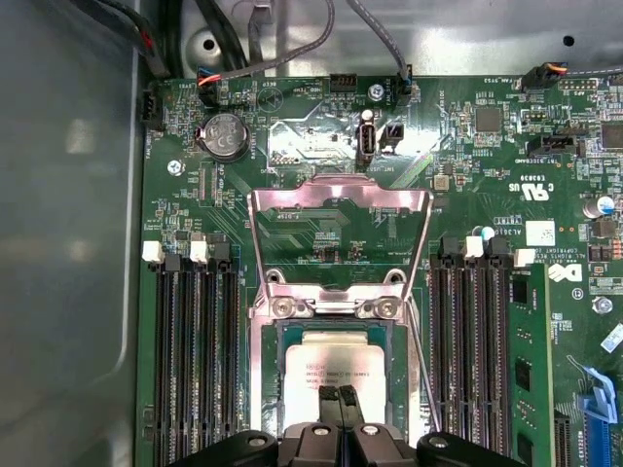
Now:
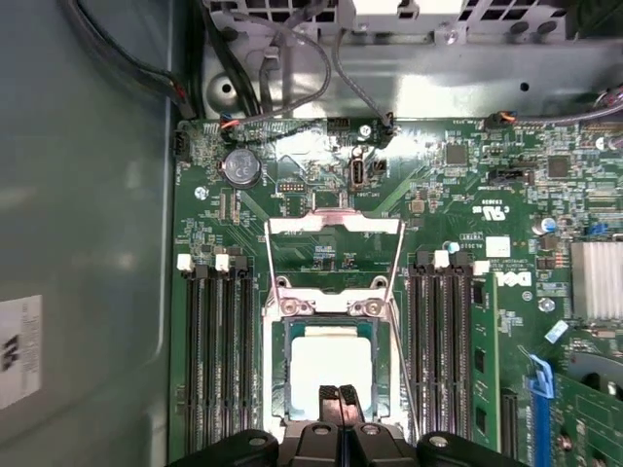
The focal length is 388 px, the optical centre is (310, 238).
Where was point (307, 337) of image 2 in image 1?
[305, 344]
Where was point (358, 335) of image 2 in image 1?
[369, 342]
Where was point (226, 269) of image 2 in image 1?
[203, 259]
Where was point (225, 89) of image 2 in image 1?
[207, 46]
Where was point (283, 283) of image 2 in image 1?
[276, 278]
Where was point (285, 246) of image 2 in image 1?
[278, 233]
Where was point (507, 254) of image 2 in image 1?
[552, 242]
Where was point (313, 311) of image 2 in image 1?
[313, 313]
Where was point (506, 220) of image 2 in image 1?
[550, 200]
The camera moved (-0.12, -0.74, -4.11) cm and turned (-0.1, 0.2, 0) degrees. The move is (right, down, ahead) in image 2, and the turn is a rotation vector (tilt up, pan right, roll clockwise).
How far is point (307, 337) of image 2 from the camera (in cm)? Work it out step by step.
Match in image 1: (305, 344)
Lens distortion: small
Corrected for the turn = (305, 344) rotated by (0.1, -0.2, 0) degrees = (304, 343)
Disparity in y = 343 − 337 = 6 px, too small to triangulate
Depth by eye ≈ 20.9 cm
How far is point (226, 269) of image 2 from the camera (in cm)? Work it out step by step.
Match in image 1: (203, 259)
Lens distortion: small
Corrected for the turn = (203, 259) rotated by (0.1, -0.2, 0) degrees = (202, 258)
Disparity in x = 202 − 226 = -24 px
Pixels from centre = 202 − 310 = -108 px
Depth = (focal length × move right − pixels from centre × move ahead) ÷ disparity = (388 × (-0.12) − (-108) × (-4.11)) ÷ (-24) = (-46.56 − 443.88) ÷ (-24) = -490.44 ÷ (-24) = 20.4 cm
